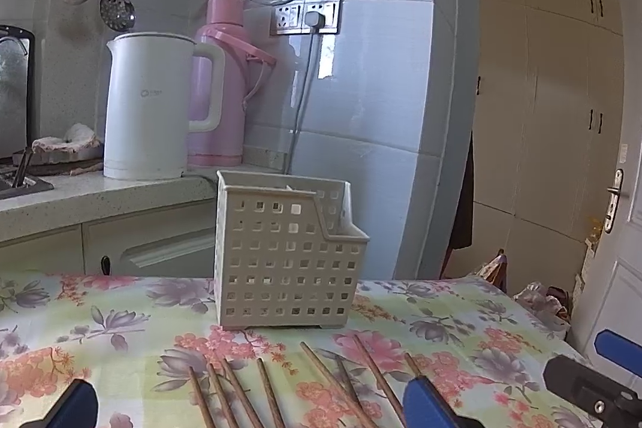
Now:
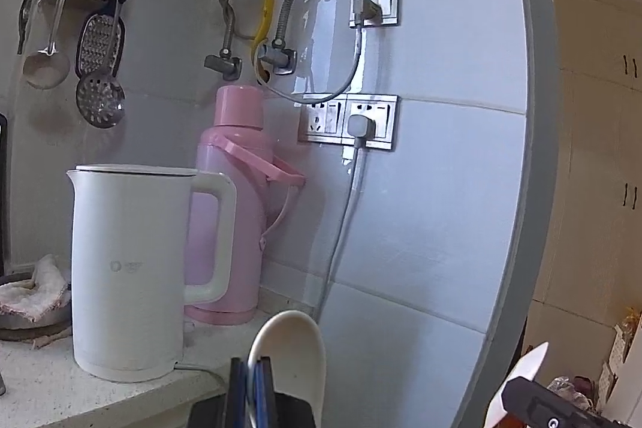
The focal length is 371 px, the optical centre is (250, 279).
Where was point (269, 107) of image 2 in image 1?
[247, 14]
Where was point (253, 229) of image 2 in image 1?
[237, 94]
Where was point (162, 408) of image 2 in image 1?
[172, 201]
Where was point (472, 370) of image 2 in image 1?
[411, 183]
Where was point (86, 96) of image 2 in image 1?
[106, 10]
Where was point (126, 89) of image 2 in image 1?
[135, 6]
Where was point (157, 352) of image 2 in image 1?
[170, 158]
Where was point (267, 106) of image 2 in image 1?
[246, 13]
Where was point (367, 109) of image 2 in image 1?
[319, 8]
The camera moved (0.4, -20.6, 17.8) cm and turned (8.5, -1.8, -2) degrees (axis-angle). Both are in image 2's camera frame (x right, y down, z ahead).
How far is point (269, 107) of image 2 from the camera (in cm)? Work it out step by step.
In image 1: (247, 14)
Lens distortion: too large to triangulate
Depth ≈ 64.0 cm
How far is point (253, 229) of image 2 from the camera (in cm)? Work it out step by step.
In image 1: (237, 94)
Lens distortion: too large to triangulate
Depth ≈ 59.5 cm
